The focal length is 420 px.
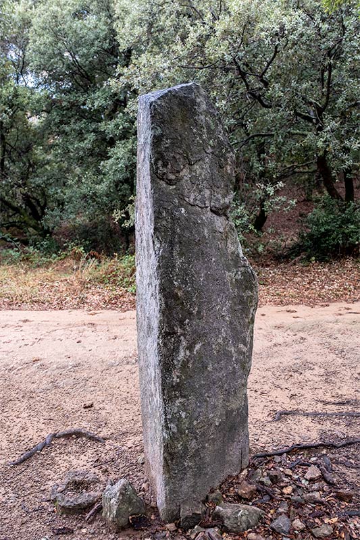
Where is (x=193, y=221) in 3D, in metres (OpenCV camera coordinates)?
(0.07, -0.25, 2.14)

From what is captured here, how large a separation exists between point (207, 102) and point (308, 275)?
295 inches

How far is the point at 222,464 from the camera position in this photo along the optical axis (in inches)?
92.9

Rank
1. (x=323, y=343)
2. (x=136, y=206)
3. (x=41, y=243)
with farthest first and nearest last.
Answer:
(x=41, y=243) > (x=323, y=343) > (x=136, y=206)

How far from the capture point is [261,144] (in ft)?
30.8

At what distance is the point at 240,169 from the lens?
8898 millimetres

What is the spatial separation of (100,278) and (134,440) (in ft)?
19.8

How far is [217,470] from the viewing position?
233 centimetres

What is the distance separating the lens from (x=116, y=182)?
10781mm

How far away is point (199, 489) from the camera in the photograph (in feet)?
7.27

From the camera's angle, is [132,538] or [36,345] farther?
[36,345]

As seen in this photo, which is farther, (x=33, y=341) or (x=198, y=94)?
(x=33, y=341)

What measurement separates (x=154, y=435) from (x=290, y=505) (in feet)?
2.69

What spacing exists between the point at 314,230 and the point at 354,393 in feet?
22.8

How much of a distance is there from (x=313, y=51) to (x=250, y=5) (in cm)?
159

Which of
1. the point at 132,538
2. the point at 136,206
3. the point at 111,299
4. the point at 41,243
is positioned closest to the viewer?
the point at 132,538

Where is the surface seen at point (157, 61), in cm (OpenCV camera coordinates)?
(-40, -375, 744)

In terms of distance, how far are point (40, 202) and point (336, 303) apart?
10031 mm

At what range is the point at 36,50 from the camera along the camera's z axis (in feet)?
36.0

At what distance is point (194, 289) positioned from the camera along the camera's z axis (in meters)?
2.12

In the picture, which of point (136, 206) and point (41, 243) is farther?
point (41, 243)

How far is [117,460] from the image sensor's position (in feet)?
9.34

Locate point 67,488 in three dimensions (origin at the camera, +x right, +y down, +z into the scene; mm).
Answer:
(-687, 1331, 2529)
